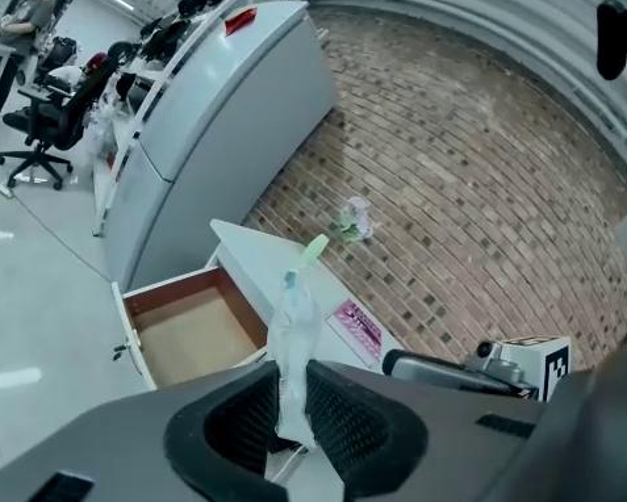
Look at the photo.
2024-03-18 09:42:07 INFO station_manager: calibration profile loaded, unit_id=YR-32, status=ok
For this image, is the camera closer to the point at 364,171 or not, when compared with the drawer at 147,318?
no
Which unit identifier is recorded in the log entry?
The recorded unit identifier is YR-32.
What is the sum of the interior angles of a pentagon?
540 degrees
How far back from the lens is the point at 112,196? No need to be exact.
The camera sees the point at 112,196 at a depth of 85 centimetres.
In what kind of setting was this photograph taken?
An indoor workspace
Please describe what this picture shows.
A dark gripper holds a translucent, whitish item in front of a white cabinet with an open drawer, beside a refrigerator and a brick-patterned surface.
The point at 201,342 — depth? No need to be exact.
As far as I can tell, the point at 201,342 is 48 centimetres from the camera.
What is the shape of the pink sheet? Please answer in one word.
Rectangular
